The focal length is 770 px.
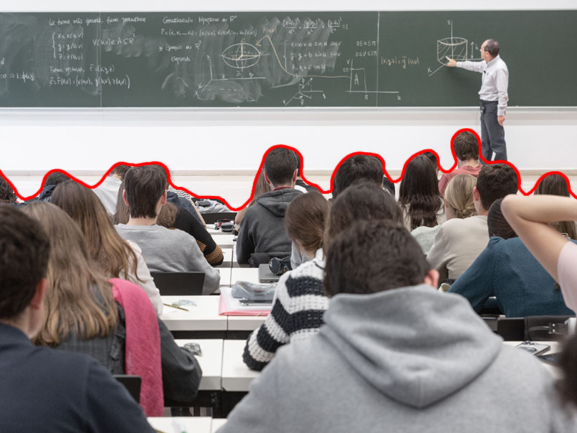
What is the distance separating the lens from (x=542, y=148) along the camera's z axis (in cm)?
934

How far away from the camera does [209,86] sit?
8913mm

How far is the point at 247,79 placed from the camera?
29.2ft

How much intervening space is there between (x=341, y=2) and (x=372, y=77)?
92 cm

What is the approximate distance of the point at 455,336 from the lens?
110cm

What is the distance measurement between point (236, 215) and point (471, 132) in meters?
2.17

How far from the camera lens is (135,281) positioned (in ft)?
8.60

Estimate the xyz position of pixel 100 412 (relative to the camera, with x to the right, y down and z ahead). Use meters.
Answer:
(-0.33, 0.34, 1.33)

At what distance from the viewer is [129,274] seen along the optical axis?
2.62 metres

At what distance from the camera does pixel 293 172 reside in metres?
4.25

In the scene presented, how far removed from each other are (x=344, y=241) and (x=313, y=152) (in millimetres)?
7949

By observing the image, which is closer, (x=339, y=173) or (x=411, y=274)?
(x=411, y=274)

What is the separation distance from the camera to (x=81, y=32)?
8.65 meters

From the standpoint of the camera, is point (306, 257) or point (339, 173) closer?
point (306, 257)

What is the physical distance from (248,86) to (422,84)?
6.59ft

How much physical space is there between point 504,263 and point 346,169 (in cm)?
136

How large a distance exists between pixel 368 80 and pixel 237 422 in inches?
317

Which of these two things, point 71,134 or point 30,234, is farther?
point 71,134

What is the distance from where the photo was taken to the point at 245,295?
2929 millimetres

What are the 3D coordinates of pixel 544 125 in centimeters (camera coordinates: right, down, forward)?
(302, -107, 927)

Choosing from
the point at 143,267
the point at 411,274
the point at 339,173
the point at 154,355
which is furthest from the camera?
the point at 339,173

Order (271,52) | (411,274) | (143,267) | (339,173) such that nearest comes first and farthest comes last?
(411,274) < (143,267) < (339,173) < (271,52)

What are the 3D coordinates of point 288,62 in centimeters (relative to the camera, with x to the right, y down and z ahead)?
(-1, -178, 892)
